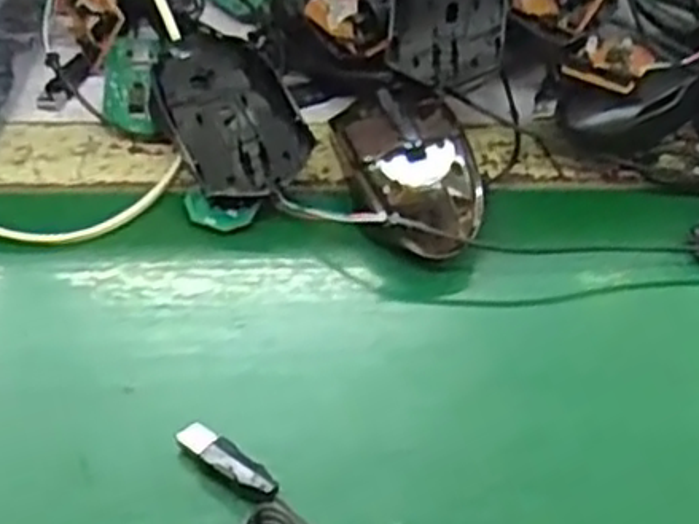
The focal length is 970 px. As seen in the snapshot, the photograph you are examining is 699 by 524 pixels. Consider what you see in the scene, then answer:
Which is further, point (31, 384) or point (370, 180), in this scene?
point (370, 180)

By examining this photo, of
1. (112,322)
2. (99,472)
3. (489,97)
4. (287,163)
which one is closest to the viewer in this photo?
(99,472)

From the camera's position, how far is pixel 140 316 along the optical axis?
434 millimetres

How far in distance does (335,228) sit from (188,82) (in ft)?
0.368

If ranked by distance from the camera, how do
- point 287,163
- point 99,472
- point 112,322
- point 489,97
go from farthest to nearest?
1. point 489,97
2. point 287,163
3. point 112,322
4. point 99,472

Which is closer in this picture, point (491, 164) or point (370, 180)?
point (370, 180)

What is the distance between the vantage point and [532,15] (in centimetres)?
54.2

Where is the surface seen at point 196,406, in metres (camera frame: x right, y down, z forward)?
(-0.064, 0.060, 0.406)

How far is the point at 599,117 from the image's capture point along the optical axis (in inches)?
19.63

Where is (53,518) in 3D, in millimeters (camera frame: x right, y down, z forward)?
(-112, 97, 369)

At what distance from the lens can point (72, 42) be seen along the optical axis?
0.557 meters

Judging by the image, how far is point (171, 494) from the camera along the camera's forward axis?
37.9cm

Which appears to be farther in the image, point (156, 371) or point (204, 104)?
point (204, 104)

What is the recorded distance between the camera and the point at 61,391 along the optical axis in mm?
407

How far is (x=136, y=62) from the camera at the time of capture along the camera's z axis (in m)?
0.549

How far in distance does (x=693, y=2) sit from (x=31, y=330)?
39.7 centimetres

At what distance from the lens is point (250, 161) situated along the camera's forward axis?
0.480 m

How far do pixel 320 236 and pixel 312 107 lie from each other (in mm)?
98

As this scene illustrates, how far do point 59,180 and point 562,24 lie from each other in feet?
0.926

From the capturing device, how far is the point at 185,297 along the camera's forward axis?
1.457 ft

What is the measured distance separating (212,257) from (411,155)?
0.107 metres

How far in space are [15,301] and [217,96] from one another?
151mm

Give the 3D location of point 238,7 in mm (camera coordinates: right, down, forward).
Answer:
(-68, -155, 594)
